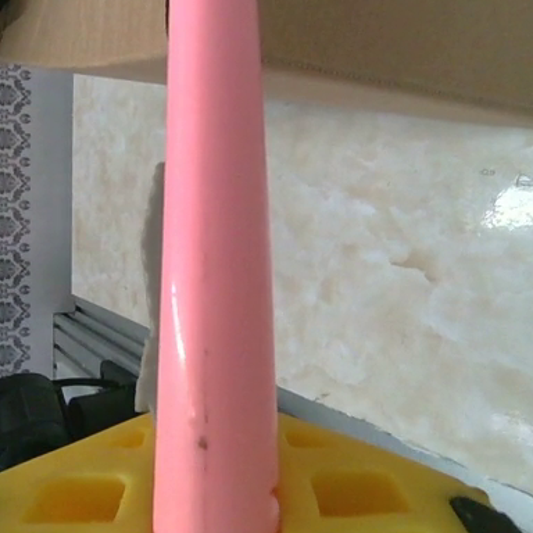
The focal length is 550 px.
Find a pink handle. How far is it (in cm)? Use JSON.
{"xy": [215, 510], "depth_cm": 5.7}
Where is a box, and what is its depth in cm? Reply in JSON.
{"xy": [475, 0], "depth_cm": 14.5}
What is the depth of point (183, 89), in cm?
7.4
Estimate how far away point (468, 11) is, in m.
0.145
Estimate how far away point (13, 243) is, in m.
0.753
